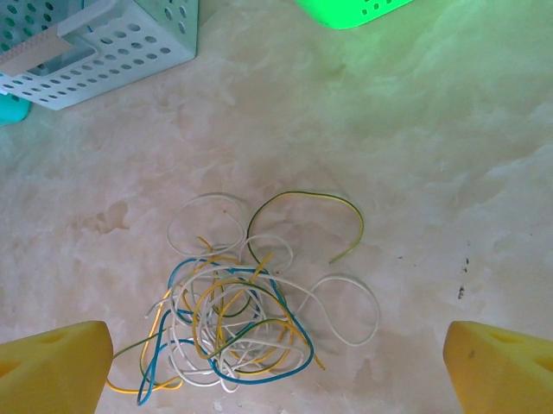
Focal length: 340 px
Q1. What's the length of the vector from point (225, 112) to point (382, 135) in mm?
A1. That's roughly 122 millimeters.

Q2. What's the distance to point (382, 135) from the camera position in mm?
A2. Estimated at 202 millimeters.

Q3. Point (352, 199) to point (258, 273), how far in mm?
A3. I get 75 millimeters.

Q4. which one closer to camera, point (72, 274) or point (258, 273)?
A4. Looks like point (258, 273).

